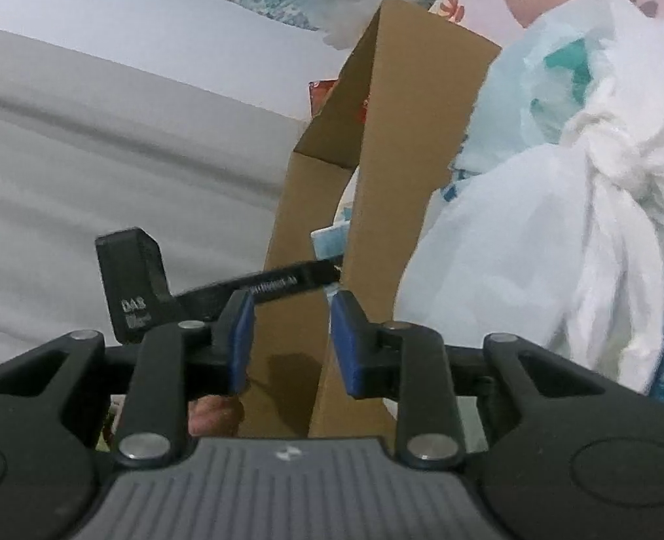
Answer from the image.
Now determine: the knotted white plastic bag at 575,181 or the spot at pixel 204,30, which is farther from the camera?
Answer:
the spot at pixel 204,30
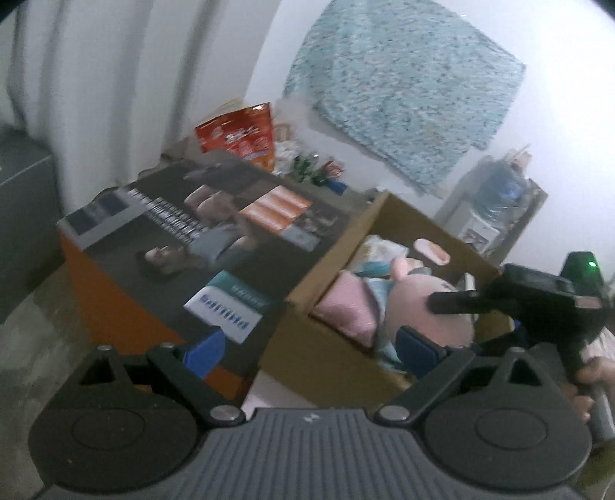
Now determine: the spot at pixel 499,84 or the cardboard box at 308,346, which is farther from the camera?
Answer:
the spot at pixel 499,84
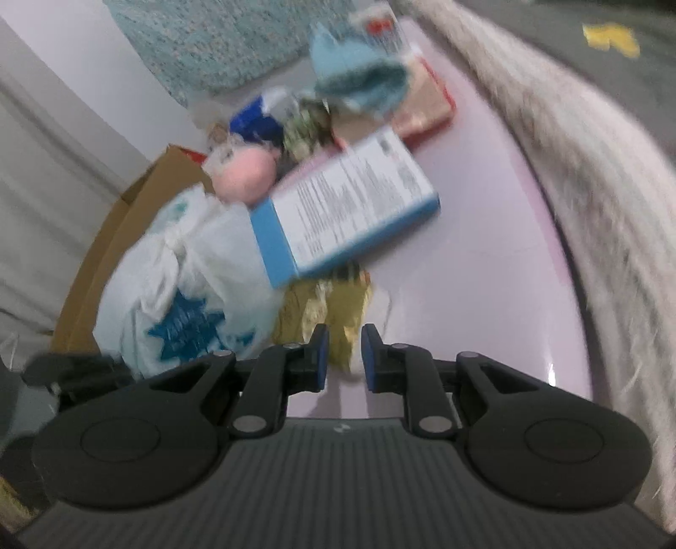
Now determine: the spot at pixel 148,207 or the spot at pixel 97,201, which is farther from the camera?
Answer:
the spot at pixel 97,201
